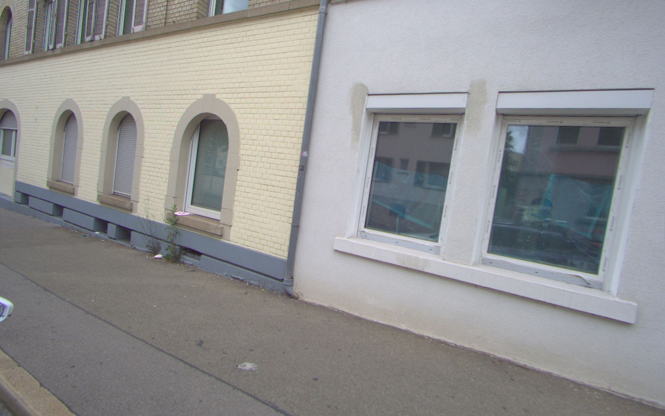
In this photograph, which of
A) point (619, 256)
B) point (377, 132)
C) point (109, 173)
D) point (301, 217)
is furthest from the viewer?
point (109, 173)

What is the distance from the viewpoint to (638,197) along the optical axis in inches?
114

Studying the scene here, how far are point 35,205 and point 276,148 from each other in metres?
8.49

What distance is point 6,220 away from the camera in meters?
8.65

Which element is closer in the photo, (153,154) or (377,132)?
(377,132)

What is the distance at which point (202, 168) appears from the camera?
21.1 feet

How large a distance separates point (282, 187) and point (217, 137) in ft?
6.58

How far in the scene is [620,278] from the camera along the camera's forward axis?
299 centimetres

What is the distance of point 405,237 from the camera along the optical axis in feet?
13.6

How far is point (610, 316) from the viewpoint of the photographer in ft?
9.50

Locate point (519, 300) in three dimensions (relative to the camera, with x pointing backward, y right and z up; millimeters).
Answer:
(-3307, 1797, -769)

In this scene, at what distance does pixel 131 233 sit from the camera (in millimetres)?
7337

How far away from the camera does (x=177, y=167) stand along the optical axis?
6.12m

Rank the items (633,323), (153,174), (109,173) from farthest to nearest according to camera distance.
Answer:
(109,173), (153,174), (633,323)

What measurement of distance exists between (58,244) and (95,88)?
3.50 meters

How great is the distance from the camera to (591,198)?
322 centimetres

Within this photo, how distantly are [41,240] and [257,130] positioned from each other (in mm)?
5207

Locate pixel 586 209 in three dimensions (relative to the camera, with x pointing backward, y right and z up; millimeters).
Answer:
(-3219, 2381, 71)

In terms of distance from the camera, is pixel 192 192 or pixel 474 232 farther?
pixel 192 192

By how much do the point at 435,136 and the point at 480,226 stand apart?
1.14 meters

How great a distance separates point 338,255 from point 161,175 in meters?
4.04

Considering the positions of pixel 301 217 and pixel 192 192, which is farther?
pixel 192 192

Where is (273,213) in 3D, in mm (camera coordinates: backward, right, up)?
(-4968, -882, 61)
